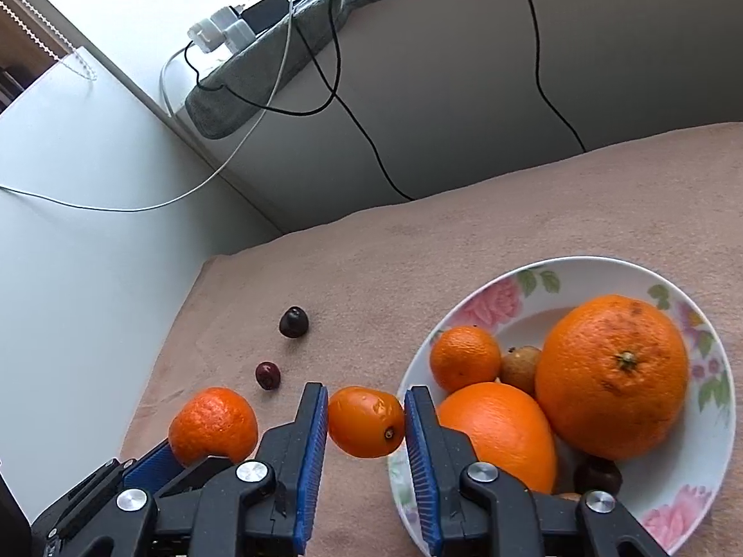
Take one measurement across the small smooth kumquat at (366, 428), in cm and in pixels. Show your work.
Physical size ≈ 2.3 cm
Endpoints: (366, 387), (366, 459)
Apparent size = 459 - 387 = 72 px
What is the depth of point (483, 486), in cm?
7.1
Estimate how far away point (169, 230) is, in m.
0.52
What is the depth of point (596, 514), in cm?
5.9
